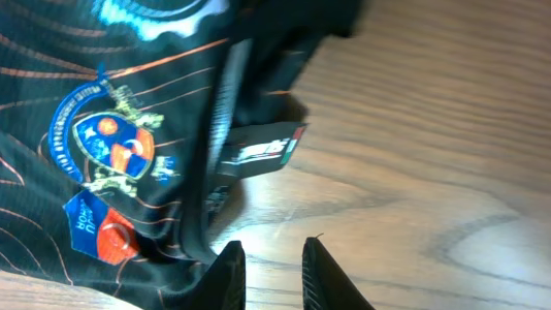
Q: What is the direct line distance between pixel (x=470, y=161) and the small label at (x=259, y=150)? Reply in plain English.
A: Pixel (x=470, y=161) and the small label at (x=259, y=150) sit about 120 millimeters from each other.
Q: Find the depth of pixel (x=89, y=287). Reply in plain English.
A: Looking through the camera, pixel (x=89, y=287) is about 185 millimeters away.
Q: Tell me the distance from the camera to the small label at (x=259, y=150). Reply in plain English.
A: The camera sees the small label at (x=259, y=150) at a depth of 157 millimeters.
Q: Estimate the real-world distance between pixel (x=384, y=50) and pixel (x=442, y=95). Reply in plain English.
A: The real-world distance between pixel (x=384, y=50) and pixel (x=442, y=95) is approximately 41 millimeters.
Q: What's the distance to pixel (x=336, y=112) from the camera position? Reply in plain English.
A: The distance from the camera to pixel (x=336, y=112) is 165 millimeters.
